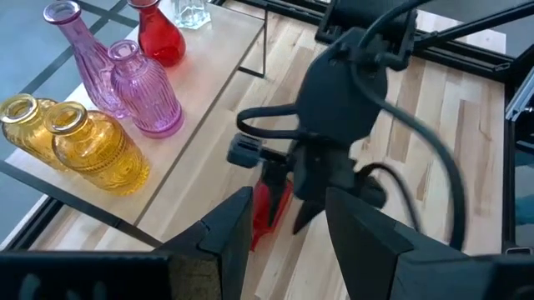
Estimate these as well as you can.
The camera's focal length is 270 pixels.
If a fog effect that thickens with distance were added to this image, which of the yellow vase near (95,148) or the red vase near (162,42) would stay more clearly visible?
the yellow vase

Pulled directly away from the camera, would the yellow vase near (95,148) lead the way ahead of the red vase near (162,42)?
no

If the gripper and the yellow vase near (95,148) were listed in the camera's left-to-right order, would the yellow vase near (95,148) come first?
yes

